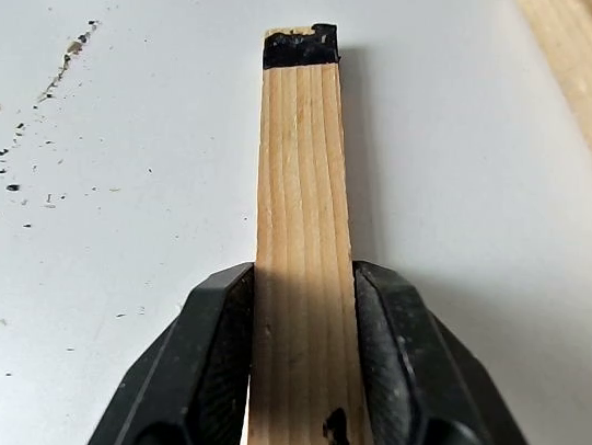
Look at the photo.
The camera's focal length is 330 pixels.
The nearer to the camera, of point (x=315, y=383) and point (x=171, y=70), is point (x=315, y=383).
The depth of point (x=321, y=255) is 0.095 meters.
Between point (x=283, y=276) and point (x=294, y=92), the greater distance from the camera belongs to point (x=294, y=92).
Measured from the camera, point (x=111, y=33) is 0.164 meters away.
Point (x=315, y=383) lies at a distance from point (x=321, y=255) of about 0.034 meters.
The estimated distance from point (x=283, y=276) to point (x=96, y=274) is 0.066 meters.
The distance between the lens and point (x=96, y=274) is 0.110 meters.
